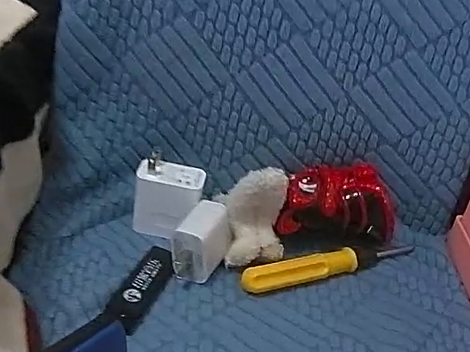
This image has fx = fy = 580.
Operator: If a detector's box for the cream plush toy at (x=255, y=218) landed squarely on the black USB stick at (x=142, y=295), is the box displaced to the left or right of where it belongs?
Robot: Left.
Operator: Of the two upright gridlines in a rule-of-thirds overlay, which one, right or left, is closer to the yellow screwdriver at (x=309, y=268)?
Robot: Right.
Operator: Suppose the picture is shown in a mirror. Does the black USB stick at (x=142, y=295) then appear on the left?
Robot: No.
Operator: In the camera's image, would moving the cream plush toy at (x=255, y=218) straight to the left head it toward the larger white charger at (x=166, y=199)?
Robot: Yes.
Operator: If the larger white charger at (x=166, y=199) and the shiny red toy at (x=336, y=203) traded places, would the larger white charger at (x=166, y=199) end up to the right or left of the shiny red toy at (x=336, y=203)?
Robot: Right.
